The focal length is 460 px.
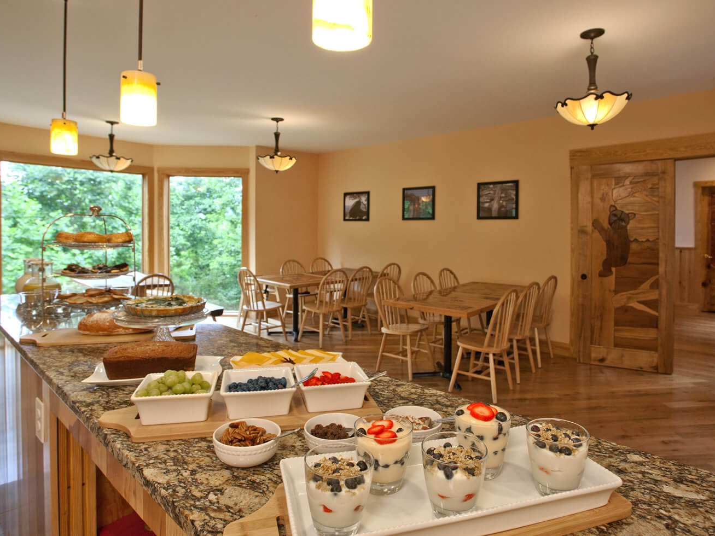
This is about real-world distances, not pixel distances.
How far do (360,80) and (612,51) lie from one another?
5.98 feet

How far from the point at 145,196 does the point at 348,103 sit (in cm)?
382

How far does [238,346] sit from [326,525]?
125 centimetres

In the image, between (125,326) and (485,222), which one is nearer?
(125,326)

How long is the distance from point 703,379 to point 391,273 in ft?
11.8

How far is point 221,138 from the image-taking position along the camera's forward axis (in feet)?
20.6

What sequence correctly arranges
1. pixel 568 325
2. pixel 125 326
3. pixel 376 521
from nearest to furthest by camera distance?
pixel 376 521 < pixel 125 326 < pixel 568 325

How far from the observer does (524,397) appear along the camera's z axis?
363cm

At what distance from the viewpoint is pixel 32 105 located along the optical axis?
4.64m

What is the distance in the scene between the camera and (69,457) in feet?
4.70

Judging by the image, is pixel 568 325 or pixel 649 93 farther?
pixel 568 325

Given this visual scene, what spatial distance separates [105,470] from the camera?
43.3 inches

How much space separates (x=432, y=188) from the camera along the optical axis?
607 cm

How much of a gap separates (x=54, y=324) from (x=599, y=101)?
330 cm

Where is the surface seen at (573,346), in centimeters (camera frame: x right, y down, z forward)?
(223, 81, 486)

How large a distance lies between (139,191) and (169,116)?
2.14 metres

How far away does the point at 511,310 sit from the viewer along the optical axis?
3.56 metres

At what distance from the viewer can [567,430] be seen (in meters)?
0.85

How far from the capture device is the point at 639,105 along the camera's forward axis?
440 centimetres

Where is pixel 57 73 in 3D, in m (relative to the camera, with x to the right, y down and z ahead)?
(-2.44, -1.58, 3.69)

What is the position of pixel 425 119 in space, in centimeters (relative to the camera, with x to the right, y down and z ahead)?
(76, -165, 517)

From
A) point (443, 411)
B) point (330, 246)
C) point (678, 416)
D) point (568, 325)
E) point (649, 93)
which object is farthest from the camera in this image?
point (330, 246)

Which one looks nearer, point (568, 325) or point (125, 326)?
point (125, 326)
